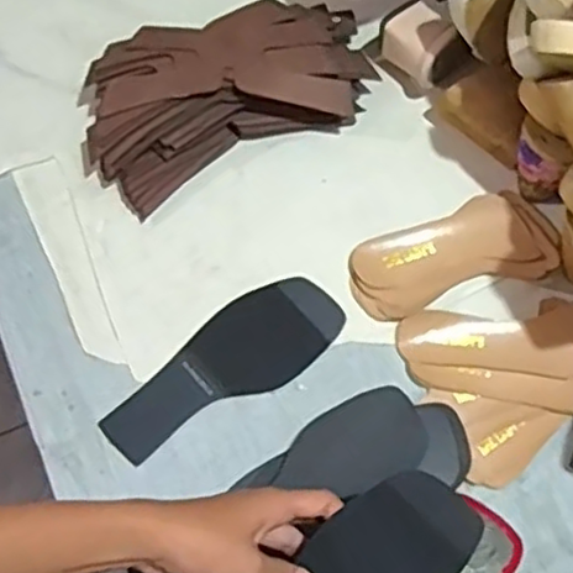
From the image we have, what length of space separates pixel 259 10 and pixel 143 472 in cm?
41.1

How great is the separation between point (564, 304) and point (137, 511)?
402mm

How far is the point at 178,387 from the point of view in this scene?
0.668 m

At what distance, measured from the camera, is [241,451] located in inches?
25.50

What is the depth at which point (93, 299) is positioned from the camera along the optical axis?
0.697m

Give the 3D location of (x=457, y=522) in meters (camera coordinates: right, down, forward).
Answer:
(0.107, 0.147, 0.506)

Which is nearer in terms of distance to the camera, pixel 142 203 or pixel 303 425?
pixel 303 425

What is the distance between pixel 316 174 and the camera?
0.733 meters

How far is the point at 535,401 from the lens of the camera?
2.165ft

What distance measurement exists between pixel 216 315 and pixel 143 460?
0.130m

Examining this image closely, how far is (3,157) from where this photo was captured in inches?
29.20

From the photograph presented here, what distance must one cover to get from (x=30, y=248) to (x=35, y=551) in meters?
0.331

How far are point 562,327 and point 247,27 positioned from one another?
377mm

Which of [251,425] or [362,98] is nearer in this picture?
[251,425]

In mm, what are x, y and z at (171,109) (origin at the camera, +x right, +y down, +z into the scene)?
(-97, -150, 697)

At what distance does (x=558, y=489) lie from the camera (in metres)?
0.646

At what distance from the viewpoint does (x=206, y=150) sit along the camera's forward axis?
732 mm

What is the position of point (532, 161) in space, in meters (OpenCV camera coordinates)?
(0.201, -0.102, 0.659)

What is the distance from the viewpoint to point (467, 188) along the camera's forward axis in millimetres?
723

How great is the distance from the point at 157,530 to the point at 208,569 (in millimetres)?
39
